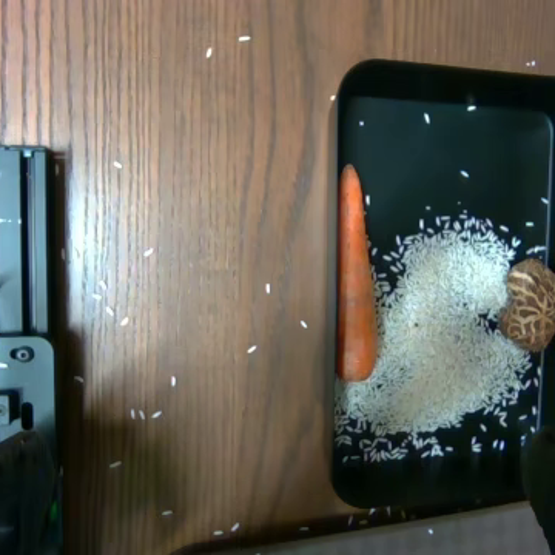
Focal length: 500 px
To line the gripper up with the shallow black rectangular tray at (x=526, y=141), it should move 7 in right and 0 in up.
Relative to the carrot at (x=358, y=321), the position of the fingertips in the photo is lower.
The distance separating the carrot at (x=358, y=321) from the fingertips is 9 in.
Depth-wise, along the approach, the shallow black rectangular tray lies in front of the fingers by 11 in.
